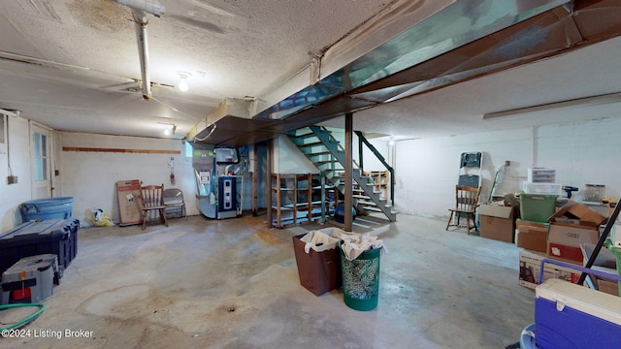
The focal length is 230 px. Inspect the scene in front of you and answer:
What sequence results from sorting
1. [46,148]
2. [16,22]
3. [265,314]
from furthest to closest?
[46,148]
[265,314]
[16,22]

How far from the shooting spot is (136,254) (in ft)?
11.3

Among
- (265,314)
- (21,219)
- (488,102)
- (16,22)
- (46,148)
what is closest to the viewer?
(16,22)

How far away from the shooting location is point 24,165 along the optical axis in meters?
3.65

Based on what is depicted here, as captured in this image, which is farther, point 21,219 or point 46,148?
point 46,148

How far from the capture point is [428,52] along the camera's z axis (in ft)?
4.35

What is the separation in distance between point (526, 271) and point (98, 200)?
7735 mm

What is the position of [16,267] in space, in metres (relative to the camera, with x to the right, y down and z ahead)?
(-2.80, 0.88, 2.19)

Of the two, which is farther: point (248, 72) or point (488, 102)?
point (488, 102)

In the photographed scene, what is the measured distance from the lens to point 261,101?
2686mm

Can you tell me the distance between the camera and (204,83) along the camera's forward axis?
7.57 feet

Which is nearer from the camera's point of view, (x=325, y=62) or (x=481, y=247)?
(x=325, y=62)

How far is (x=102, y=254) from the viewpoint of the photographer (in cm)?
343

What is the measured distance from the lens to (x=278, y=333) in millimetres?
1807

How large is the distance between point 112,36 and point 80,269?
304 cm

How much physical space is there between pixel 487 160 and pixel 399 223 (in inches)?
92.9

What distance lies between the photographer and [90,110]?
3.21 m

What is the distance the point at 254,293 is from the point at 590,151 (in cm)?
577

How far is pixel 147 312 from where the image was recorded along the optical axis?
2059 mm

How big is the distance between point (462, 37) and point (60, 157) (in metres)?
7.17

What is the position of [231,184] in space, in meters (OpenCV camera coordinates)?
(-2.03, 0.26, 5.91)

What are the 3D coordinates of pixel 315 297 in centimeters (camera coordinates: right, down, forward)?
(5, 123, 231)

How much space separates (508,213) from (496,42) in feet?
12.7
